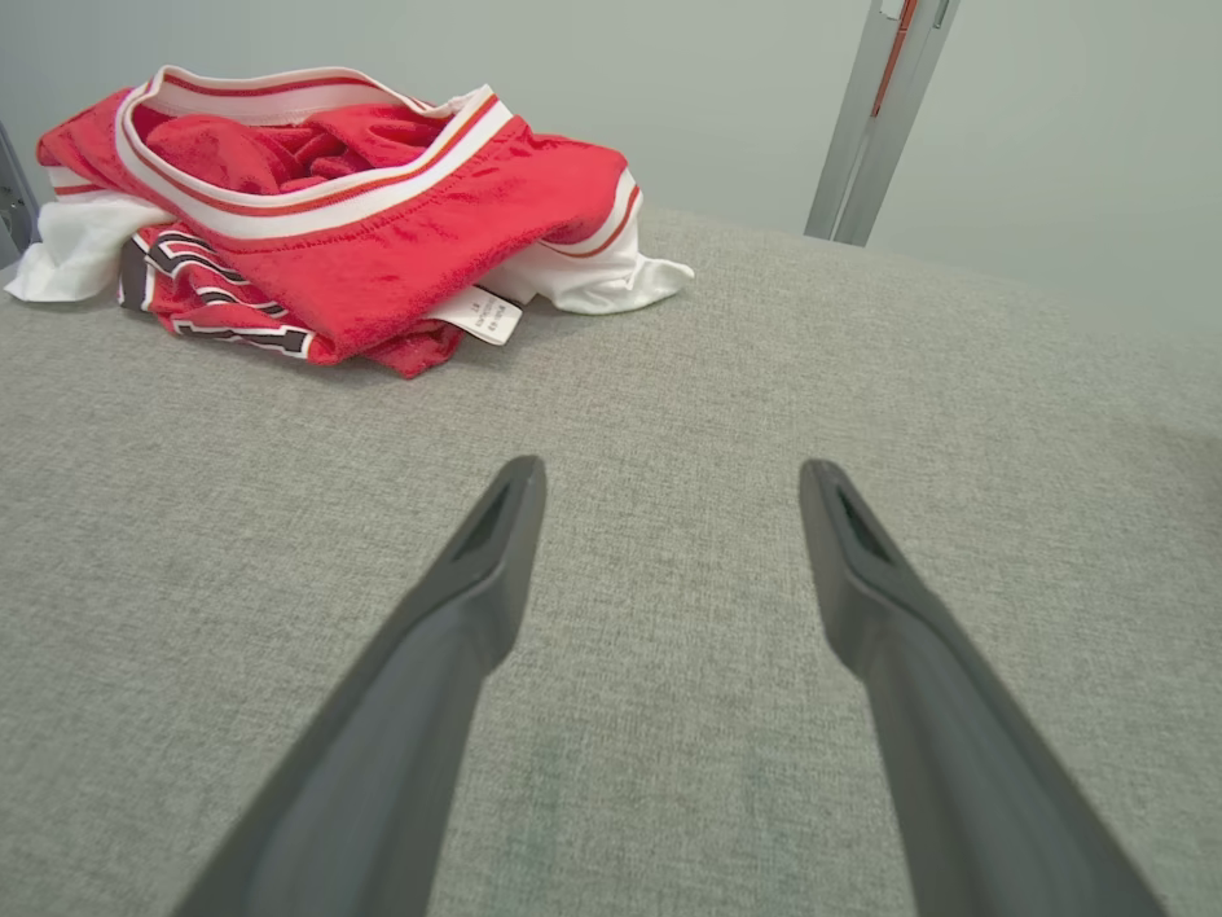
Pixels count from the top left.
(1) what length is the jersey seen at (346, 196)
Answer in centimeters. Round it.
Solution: ~28 cm.
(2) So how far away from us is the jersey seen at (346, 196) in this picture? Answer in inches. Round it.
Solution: ~9 in.
